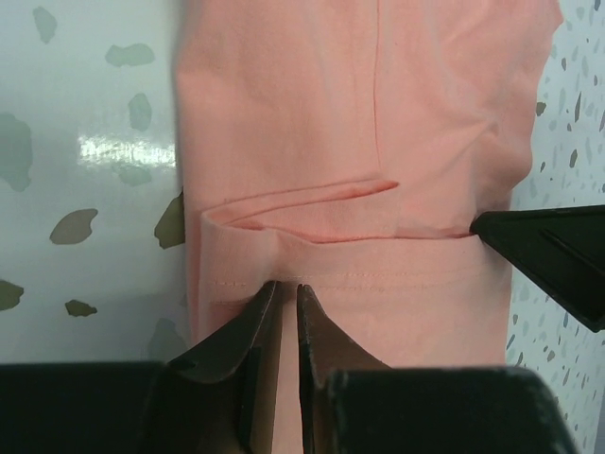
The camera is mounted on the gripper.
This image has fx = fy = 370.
Query: Which is the more faraway one, pixel (130, 275) or pixel (463, 99)?
Result: Pixel (463, 99).
Query: From this vantage point, how far off is pixel (338, 42)?
Result: 15.3 centimeters.
Query: I'd like the distance from the camera to pixel (139, 77).
Result: 11.4 centimeters.
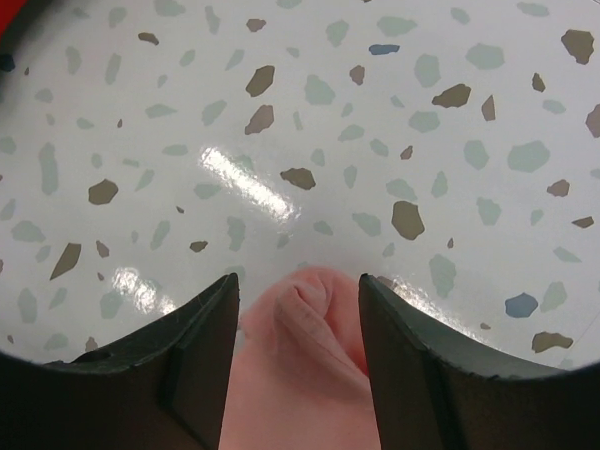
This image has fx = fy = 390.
Query: From this vantage point, how far off is pixel (268, 373)?
Result: 19.5 centimeters.
Query: I'd like the distance from the camera to pixel (525, 219).
Result: 19.9 centimeters.
